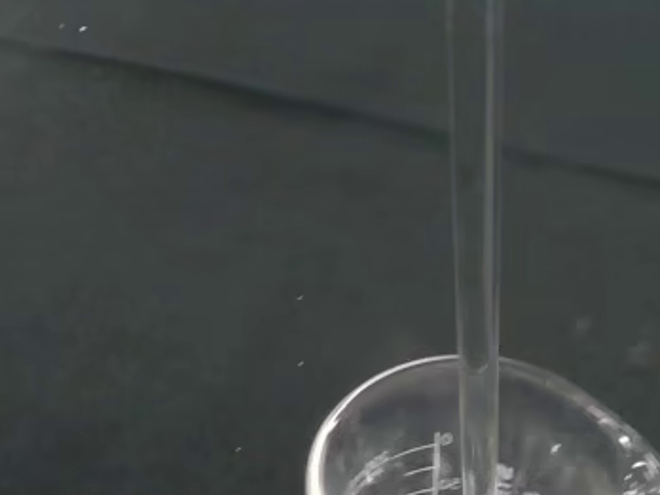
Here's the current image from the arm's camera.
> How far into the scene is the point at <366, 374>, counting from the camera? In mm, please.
The point at <366, 374> sits about 386 mm away.
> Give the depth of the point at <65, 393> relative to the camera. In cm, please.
It's about 38.2 cm away.
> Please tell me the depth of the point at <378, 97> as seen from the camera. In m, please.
The depth is 0.506 m.
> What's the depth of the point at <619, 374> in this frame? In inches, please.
15.2 in.
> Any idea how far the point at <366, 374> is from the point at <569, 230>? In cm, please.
I'd say 10.6 cm.
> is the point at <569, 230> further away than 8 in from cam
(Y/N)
Y
